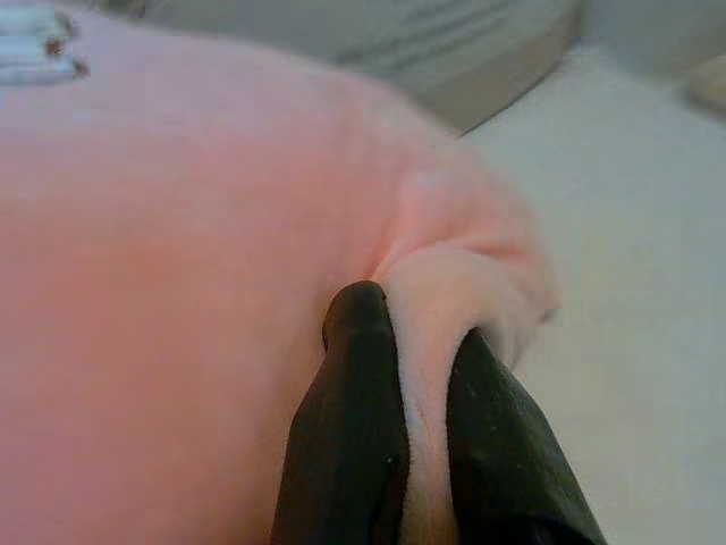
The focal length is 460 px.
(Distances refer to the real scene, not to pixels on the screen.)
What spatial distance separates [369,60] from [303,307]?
438mm

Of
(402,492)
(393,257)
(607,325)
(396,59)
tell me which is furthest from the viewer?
(396,59)

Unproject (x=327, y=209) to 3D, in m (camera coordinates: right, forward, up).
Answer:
(-0.008, 0.110, 0.014)

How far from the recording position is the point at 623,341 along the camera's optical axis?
1.144ft

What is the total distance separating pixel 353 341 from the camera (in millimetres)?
69

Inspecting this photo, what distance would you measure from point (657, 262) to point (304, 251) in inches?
16.87

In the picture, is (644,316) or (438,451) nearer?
(438,451)

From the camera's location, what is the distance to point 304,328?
0.287ft

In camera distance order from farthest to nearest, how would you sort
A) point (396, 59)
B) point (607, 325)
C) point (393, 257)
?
point (396, 59) > point (607, 325) > point (393, 257)

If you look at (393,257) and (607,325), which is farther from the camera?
(607,325)

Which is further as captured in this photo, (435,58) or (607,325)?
(435,58)

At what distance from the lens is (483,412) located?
60 mm

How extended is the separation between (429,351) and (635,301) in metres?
0.383

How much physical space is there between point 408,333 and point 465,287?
1.6 centimetres

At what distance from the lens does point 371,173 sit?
0.120 meters

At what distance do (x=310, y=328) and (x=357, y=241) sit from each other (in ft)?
0.090

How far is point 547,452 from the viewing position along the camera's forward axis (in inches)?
2.29

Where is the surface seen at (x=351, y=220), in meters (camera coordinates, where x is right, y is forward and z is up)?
(-0.003, 0.110, 0.011)

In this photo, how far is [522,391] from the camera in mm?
67

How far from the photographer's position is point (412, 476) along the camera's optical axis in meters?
0.057

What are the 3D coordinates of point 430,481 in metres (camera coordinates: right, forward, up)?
(0.009, 0.057, -0.027)

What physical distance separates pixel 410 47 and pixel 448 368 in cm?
51.7

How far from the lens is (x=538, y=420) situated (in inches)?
2.46
